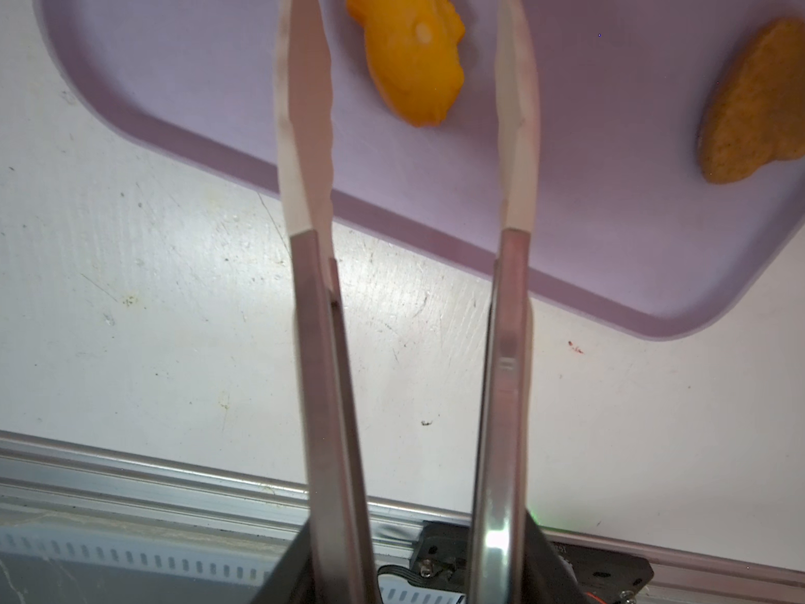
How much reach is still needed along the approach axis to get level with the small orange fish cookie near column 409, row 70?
The fingertips would draw even with the small orange fish cookie near column 409, row 70 after a forward move of 3.3 in.
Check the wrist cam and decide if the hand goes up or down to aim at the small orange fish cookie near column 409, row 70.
To be aimed dead at the small orange fish cookie near column 409, row 70, I should move in my camera view up.
